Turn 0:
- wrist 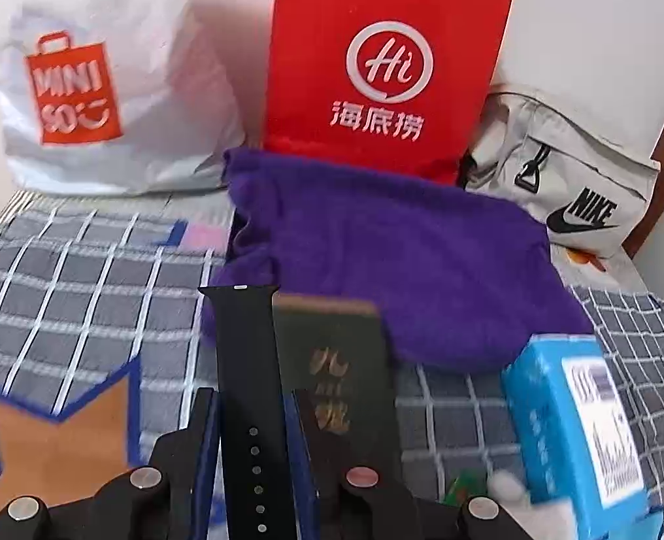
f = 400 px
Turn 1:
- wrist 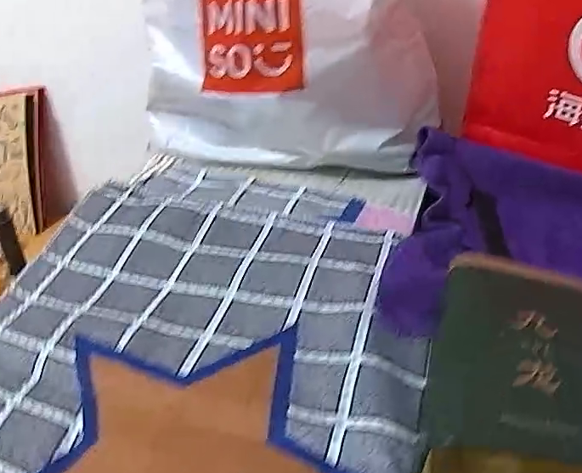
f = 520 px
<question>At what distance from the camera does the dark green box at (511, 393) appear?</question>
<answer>17.5cm.</answer>
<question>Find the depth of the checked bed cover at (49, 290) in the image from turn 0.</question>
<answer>26.0cm or so.</answer>
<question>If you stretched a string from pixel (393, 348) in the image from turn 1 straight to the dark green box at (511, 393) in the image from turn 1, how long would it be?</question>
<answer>It comes to 10.3cm.</answer>
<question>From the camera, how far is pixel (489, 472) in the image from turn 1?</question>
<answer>It's 16.2cm away.</answer>
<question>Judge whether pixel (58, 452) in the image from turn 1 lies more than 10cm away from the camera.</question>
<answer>yes</answer>
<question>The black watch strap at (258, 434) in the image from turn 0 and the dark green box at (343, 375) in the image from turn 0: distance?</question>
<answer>Estimated: 10.3cm.</answer>
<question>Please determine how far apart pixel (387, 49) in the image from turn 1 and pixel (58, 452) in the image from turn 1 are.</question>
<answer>It comes to 33.2cm.</answer>
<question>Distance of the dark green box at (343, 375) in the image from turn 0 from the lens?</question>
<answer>20.7cm from the camera.</answer>
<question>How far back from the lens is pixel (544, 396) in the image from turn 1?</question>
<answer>About 17.3cm.</answer>
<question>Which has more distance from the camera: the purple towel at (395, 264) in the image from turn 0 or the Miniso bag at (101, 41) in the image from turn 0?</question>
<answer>The more distant is the purple towel.</answer>
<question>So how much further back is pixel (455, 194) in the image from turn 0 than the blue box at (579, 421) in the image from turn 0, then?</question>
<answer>Depth difference is 21.2cm.</answer>
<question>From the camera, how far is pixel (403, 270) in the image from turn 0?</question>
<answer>I'd say 36.5cm.</answer>
